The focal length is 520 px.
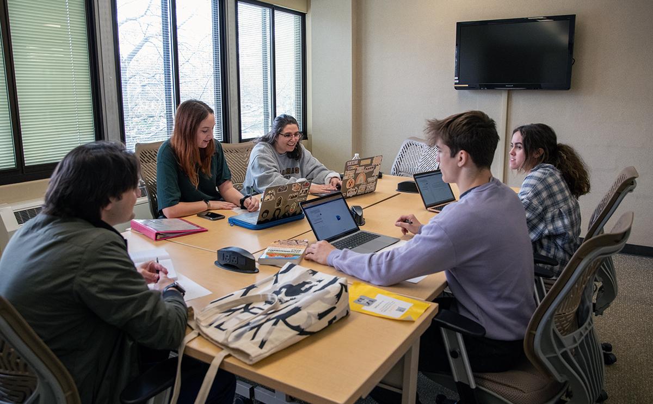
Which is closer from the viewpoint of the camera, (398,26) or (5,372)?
(5,372)

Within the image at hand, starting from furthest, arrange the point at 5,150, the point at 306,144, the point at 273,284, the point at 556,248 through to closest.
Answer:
the point at 306,144, the point at 5,150, the point at 556,248, the point at 273,284

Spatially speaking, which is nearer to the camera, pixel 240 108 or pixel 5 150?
pixel 5 150

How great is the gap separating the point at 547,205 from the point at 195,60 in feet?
11.2

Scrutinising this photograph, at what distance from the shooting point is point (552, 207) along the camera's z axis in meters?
2.40

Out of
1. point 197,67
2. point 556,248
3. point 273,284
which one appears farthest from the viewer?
point 197,67

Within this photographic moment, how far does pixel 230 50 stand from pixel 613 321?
12.8 ft

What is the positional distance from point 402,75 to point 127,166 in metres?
4.31

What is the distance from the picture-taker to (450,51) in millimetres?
5016

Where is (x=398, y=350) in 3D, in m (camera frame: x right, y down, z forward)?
(0.19, 0.39, 1.35)

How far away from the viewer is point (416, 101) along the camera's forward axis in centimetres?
529

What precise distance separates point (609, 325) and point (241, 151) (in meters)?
2.82

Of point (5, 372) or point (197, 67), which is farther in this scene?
point (197, 67)

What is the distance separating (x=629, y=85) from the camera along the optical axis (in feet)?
14.0

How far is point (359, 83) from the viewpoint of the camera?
18.5 feet

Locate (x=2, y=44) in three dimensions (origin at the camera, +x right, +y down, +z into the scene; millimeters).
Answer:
(-2019, -985, 3219)

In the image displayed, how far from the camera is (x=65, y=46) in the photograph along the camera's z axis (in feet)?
11.7

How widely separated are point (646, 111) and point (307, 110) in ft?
11.2

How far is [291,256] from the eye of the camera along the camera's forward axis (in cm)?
197

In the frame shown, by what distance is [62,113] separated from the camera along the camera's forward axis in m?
3.62

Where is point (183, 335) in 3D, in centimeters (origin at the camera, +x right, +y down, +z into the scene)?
(-38, 36, 137)

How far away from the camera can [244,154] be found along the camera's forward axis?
163 inches

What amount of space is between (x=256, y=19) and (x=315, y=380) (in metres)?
4.78
